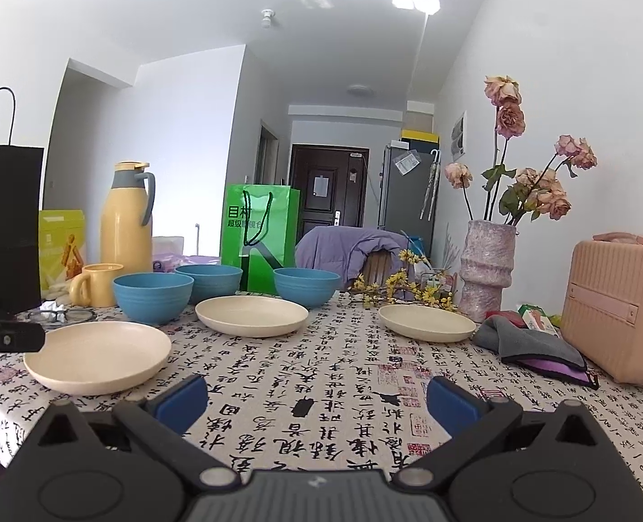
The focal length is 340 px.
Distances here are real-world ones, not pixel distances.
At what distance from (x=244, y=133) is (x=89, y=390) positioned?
3.431 meters

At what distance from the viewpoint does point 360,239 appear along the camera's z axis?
1493mm

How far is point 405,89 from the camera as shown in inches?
142.73

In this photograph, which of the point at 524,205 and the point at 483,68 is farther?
the point at 483,68

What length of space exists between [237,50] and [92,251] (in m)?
2.746

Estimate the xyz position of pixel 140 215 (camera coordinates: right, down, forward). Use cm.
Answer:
(-42.8, -11.8, 71.8)

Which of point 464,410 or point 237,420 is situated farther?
point 237,420

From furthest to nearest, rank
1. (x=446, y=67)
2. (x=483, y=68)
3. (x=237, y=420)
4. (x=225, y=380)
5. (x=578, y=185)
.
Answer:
1. (x=446, y=67)
2. (x=483, y=68)
3. (x=578, y=185)
4. (x=225, y=380)
5. (x=237, y=420)

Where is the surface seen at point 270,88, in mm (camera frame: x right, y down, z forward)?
(-625, -2165, 3786)

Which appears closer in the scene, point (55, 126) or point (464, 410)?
point (464, 410)

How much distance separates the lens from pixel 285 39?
274.7 centimetres

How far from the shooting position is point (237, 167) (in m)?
3.249

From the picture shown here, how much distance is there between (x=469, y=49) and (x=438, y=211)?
5.214 feet

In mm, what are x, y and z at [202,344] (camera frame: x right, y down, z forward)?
(-175, 120, 462)

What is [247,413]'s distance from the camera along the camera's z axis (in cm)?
29.9

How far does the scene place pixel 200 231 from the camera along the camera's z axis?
121.51 inches

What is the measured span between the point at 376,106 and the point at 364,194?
138.9 centimetres

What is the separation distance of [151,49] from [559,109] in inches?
144.15

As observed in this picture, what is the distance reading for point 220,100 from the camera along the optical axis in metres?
2.938

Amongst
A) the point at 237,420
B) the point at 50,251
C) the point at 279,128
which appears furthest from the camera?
the point at 279,128

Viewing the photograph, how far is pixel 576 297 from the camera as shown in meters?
0.566

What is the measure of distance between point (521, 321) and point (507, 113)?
0.435 m

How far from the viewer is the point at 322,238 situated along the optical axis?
1.508 m
